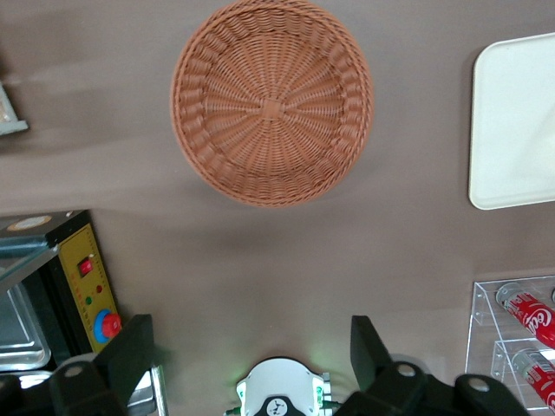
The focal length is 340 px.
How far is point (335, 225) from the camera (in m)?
0.603
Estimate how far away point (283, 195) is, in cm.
53.8
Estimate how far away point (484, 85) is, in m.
0.519
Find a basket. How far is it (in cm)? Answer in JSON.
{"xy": [273, 101], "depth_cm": 51.9}
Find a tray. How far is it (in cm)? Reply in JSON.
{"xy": [519, 121], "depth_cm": 53.7}
